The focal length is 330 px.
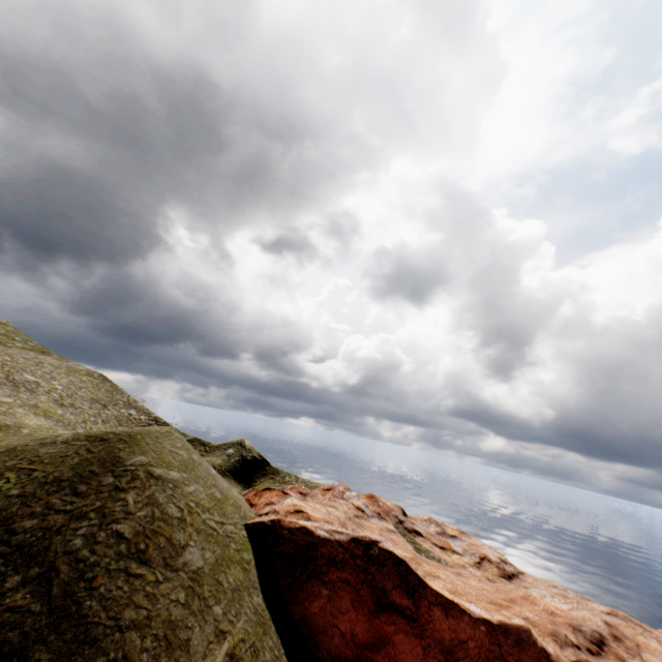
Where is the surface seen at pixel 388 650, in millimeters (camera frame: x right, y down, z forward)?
(3442, 19131, 19844)

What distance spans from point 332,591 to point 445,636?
7205mm

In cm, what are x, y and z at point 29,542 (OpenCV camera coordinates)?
(-1401, 983, 1538)

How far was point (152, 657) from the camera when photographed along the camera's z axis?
536 inches

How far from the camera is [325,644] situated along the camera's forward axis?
64.4 feet

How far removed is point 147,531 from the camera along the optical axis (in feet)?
58.0

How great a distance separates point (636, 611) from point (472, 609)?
244ft

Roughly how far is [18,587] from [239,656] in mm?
10161

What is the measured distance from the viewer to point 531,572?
237 ft

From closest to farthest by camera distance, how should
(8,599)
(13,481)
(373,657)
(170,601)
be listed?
(8,599) → (170,601) → (13,481) → (373,657)

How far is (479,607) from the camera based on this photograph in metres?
22.7

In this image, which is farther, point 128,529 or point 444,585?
point 444,585

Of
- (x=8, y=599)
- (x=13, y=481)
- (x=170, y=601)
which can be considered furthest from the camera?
(x=13, y=481)

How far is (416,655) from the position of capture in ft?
64.1

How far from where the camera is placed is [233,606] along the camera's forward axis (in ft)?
57.6

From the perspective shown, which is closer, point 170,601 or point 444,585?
point 170,601

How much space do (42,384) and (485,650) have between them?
52.3m

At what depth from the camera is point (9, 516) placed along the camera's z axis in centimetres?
1625

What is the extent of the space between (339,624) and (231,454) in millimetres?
26473

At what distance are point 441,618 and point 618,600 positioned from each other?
258 feet

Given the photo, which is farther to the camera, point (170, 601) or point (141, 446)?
point (141, 446)

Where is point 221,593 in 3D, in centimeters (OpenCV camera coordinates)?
(-581, 1395, 1761)

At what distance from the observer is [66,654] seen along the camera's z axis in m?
12.6
